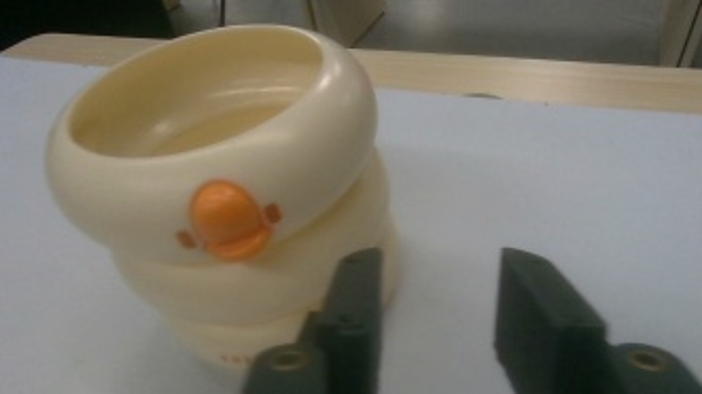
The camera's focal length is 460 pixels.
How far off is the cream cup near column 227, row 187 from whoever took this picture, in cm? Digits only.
11.5

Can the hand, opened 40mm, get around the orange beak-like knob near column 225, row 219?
Yes

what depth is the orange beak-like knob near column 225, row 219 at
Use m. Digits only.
0.117

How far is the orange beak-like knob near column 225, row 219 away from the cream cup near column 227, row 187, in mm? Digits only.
8

